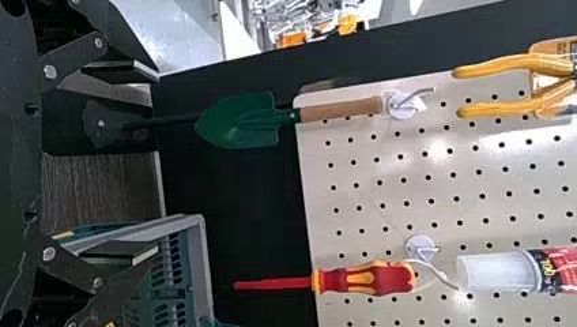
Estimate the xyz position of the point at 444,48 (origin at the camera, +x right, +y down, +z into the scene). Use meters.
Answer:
(0.223, -0.164, 0.420)

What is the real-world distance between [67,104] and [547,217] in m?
0.59

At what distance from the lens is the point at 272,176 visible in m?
0.48

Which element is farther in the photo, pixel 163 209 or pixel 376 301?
pixel 163 209

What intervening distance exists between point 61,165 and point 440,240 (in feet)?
1.53

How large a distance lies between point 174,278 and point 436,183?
34.0 centimetres

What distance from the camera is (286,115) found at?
338 millimetres

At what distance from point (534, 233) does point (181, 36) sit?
2432 mm

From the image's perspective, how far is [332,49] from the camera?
0.46 meters

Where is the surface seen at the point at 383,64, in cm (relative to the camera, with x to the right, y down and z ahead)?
(14.0, -14.6, 43.7)

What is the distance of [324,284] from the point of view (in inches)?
11.75

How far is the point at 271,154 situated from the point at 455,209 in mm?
272

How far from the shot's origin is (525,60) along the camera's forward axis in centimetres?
26.2

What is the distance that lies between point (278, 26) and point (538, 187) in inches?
163.15

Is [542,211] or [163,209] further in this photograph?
[163,209]

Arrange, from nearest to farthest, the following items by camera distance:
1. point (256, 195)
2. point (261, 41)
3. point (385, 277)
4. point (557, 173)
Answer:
1. point (385, 277)
2. point (557, 173)
3. point (256, 195)
4. point (261, 41)

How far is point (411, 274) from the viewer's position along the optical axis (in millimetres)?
286

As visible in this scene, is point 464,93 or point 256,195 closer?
point 464,93

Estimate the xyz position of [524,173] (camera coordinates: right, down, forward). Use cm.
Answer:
(27.8, 1.3, 34.3)

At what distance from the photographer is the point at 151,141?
0.52m

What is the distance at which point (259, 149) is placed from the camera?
0.49 m

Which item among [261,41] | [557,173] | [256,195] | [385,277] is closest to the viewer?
[385,277]

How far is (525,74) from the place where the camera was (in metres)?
0.34
